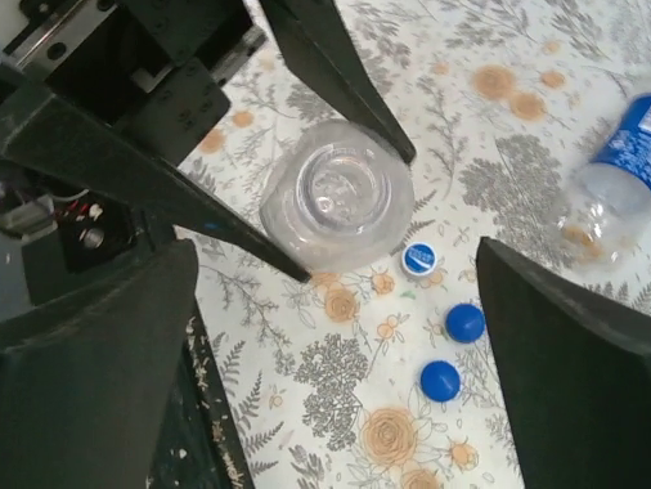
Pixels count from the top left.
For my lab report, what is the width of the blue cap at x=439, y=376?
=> 2.9 cm
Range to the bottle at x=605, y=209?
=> 40.6 cm
